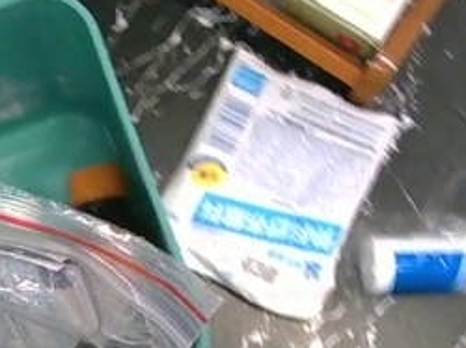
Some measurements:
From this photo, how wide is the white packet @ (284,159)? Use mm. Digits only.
88
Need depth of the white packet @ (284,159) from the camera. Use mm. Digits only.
363
